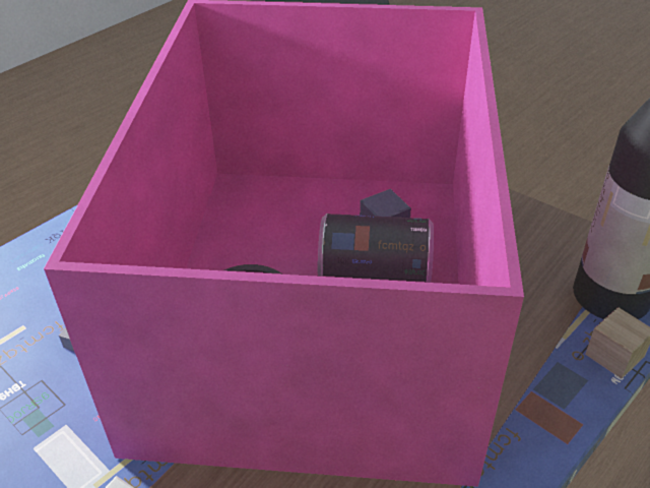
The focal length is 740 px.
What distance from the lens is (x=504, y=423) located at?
0.638 m

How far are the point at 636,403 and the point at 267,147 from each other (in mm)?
1288

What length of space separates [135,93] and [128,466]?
2412mm

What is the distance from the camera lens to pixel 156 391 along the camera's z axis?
547mm

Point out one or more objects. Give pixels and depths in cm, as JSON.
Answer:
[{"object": "cube", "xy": [619, 343], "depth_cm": 65.3}, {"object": "can", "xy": [376, 247], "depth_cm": 70.2}]

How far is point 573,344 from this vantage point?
0.702 meters

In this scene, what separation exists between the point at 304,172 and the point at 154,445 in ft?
1.313

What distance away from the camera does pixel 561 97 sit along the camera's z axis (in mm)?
2765

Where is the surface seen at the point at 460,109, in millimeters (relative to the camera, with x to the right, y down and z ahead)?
(149, -148, 811)

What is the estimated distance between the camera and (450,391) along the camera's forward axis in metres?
0.514

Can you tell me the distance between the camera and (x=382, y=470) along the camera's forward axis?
0.590 metres

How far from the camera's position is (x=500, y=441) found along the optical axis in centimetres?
62.5

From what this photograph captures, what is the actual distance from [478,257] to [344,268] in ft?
0.486

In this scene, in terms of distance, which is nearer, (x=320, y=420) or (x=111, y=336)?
(x=111, y=336)

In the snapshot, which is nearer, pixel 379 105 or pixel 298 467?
pixel 298 467

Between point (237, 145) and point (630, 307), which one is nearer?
point (630, 307)

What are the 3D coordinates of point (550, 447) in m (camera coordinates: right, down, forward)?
(0.190, 0.171, 0.620)

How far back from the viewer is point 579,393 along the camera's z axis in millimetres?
660
